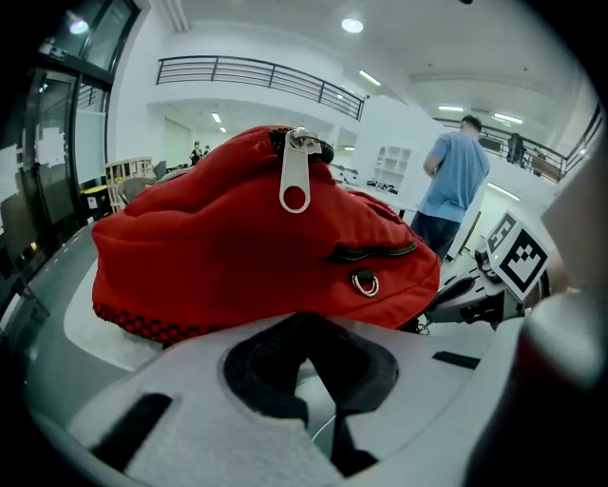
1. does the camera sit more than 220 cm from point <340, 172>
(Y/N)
Y
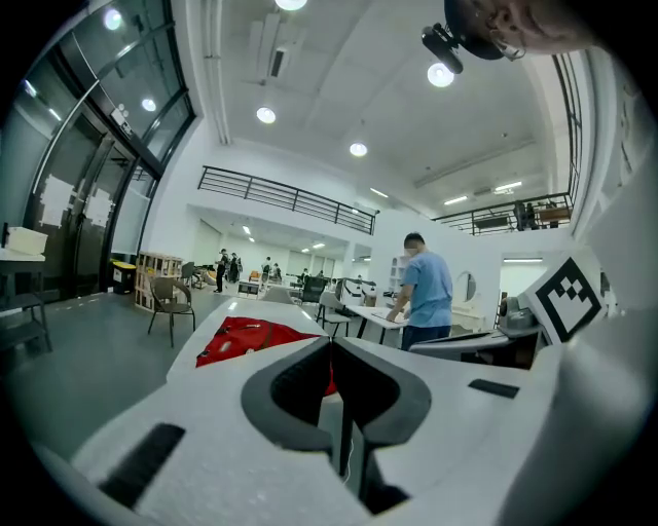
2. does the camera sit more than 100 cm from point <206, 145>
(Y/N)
Y
